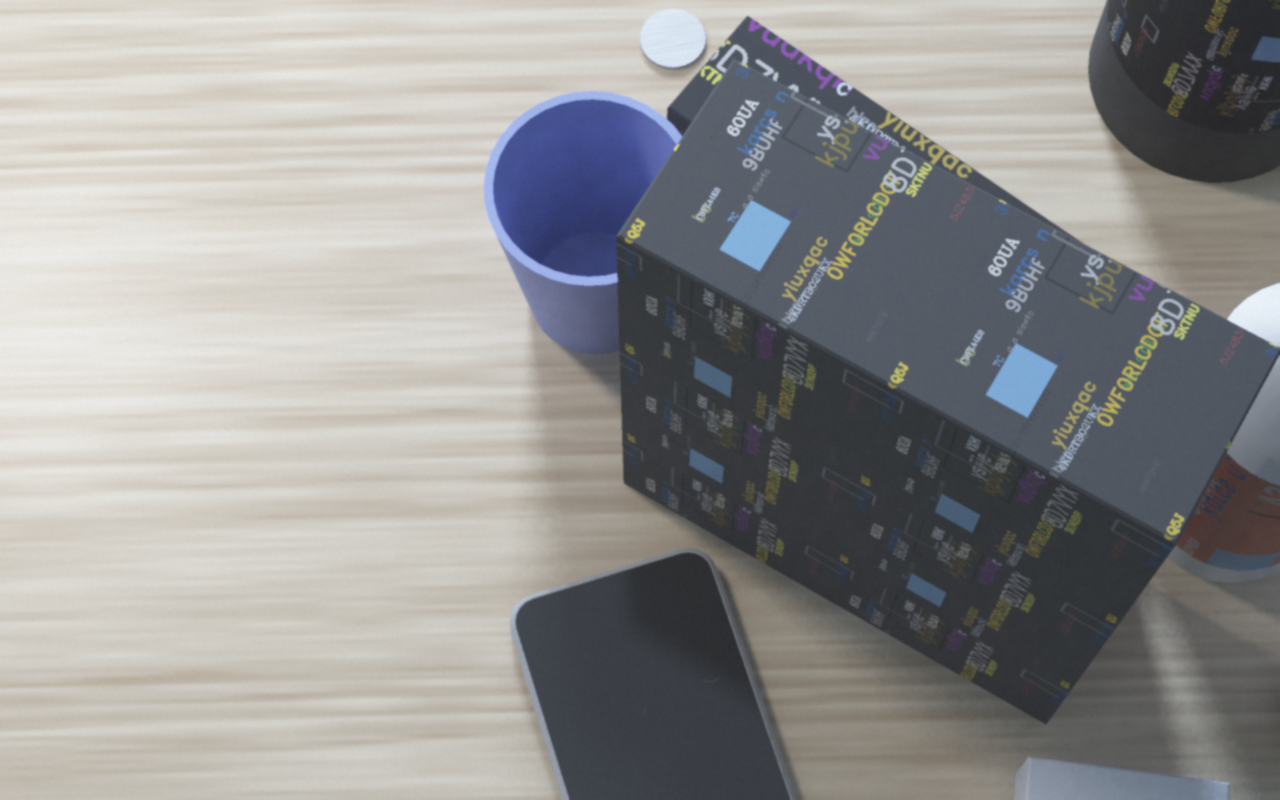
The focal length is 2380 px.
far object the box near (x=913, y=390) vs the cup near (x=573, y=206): The cup.
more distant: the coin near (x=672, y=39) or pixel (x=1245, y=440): The coin near (x=672, y=39).
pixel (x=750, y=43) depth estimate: 84.2 cm.
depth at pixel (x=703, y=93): 83.6 cm.
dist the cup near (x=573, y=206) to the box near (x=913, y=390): 25.1 cm.
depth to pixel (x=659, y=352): 68.8 cm.
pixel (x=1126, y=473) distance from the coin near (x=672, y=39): 33.6 cm.
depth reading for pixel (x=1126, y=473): 60.5 cm.
